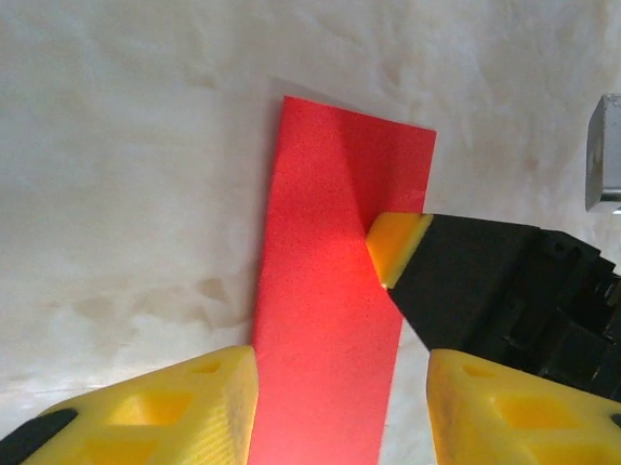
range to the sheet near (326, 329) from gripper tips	9.5 centimetres
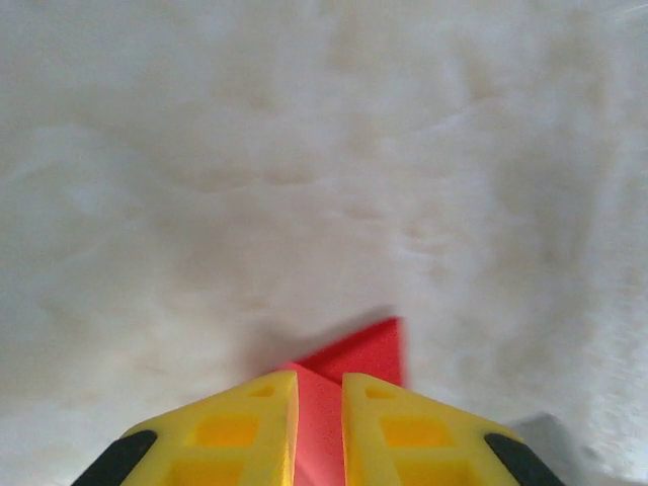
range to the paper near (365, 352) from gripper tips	7.6 centimetres
